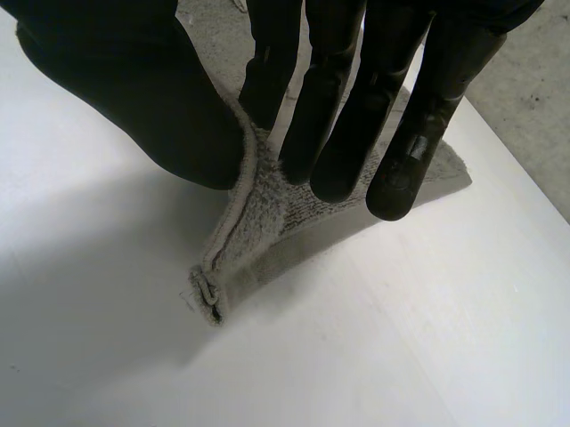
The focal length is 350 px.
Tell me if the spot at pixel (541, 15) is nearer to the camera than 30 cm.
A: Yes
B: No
B
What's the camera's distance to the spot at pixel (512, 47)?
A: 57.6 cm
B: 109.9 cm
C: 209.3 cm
A
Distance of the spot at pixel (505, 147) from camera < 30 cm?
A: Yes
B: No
B
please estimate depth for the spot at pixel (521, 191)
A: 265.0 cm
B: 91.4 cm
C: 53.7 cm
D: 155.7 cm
C
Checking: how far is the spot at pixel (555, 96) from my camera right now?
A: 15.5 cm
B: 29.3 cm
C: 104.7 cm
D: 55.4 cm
D
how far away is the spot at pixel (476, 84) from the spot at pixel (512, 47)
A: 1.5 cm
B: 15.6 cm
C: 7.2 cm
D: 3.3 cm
C
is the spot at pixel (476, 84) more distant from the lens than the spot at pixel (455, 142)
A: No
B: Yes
B
